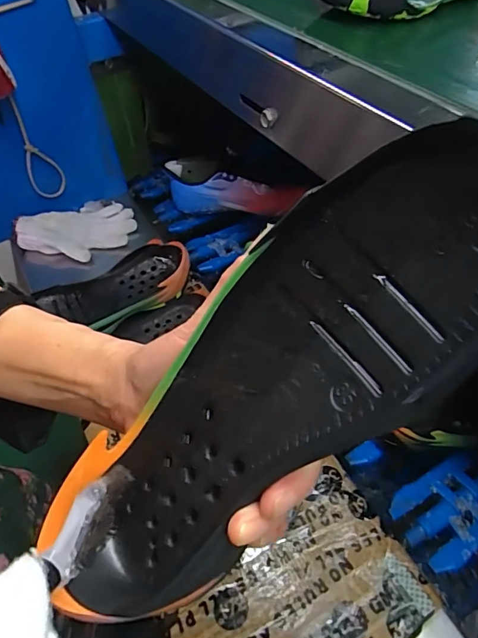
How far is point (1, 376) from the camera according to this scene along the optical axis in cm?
28.3

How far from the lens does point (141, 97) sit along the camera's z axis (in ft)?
2.84

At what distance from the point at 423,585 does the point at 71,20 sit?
0.89 m

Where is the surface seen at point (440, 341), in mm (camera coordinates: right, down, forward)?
(68, 8, 153)

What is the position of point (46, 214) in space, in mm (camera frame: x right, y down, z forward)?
(-348, -191, 856)

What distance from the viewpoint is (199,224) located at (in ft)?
3.04

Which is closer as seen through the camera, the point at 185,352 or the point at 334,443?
the point at 334,443

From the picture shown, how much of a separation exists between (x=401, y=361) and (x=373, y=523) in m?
0.40

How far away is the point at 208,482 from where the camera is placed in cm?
20.7

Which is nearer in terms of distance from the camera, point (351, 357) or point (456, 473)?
point (351, 357)

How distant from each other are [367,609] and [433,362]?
0.40m

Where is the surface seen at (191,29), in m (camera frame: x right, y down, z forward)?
(-0.050, -0.308, 0.490)

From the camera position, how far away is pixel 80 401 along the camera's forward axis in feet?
0.89

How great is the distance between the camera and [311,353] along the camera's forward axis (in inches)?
7.58

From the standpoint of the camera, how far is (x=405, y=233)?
16.9cm

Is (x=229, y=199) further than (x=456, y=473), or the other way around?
(x=229, y=199)

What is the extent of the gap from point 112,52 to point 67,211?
286 mm

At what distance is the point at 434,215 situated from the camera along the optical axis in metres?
0.16

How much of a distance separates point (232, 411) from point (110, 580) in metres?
0.10

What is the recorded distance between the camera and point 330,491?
0.52m

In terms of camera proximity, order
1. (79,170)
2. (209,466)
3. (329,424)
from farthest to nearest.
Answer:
(79,170) → (209,466) → (329,424)

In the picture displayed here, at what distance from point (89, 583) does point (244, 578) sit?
302mm

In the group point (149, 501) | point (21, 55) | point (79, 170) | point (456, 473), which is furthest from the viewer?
point (79, 170)
